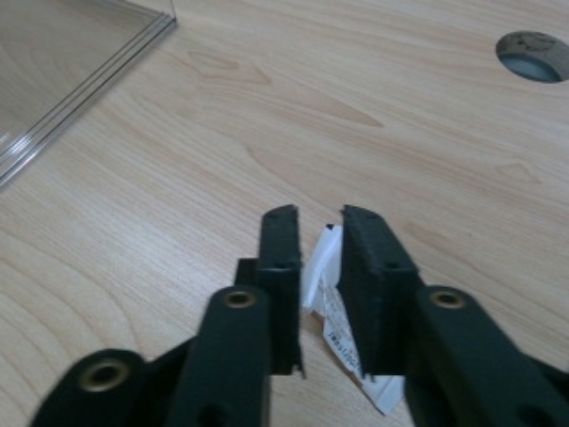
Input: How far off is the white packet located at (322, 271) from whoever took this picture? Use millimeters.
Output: 137 millimeters.
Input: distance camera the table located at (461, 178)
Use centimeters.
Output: 19.5 centimeters.
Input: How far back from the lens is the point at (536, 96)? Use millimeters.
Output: 223 millimeters.
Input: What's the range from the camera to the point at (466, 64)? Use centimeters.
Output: 23.8 centimeters.
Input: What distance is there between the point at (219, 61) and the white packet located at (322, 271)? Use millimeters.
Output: 167 millimeters.
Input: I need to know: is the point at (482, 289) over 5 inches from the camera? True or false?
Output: True.
